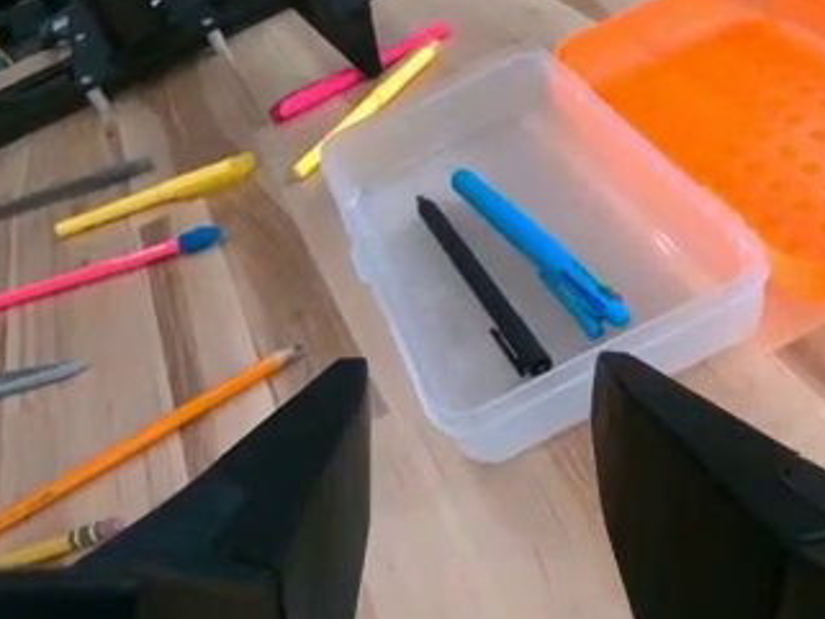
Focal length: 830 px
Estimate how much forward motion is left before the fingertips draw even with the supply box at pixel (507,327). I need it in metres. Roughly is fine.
Estimated 0.21 m.
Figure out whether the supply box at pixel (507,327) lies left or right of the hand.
Going by the photo, right.
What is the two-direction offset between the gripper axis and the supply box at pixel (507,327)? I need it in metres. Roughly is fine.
It's 0.03 m to the right and 0.10 m down.
